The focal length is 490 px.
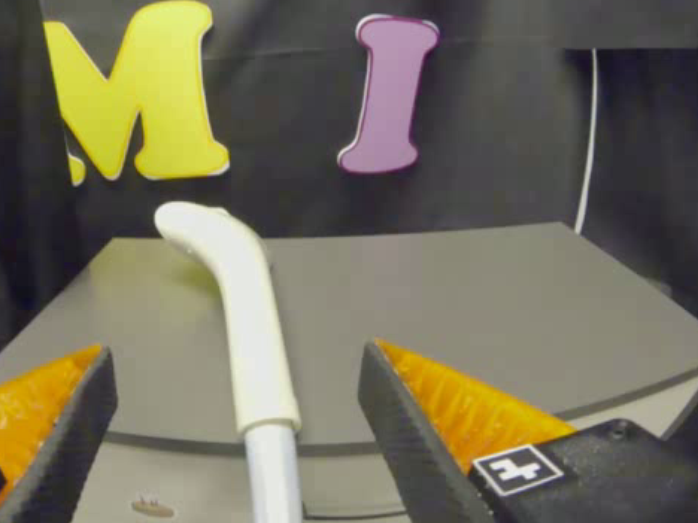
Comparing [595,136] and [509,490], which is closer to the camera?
[509,490]

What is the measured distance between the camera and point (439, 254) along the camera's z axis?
0.466 metres

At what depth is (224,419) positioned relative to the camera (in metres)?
0.247

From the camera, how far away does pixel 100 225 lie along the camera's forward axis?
0.729 metres

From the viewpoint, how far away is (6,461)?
0.073 m

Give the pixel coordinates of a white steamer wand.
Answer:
(237,312)

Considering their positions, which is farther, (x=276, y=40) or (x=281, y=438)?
(x=276, y=40)

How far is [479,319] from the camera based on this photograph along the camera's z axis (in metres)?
0.352

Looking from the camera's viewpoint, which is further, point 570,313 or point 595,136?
point 595,136

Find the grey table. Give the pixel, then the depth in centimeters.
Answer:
(498,321), 34.7 centimeters

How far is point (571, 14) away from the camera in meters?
0.651

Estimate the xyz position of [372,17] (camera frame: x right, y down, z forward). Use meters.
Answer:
(0.055, -0.446, 0.700)

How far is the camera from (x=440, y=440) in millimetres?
100

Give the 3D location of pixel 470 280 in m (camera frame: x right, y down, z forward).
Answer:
(0.104, 0.022, 0.411)

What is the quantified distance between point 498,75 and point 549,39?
124 millimetres

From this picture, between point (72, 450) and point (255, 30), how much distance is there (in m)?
0.735

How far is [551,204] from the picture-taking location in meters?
0.865

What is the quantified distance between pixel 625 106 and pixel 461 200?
1.197 ft

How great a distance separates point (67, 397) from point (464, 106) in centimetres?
84.2
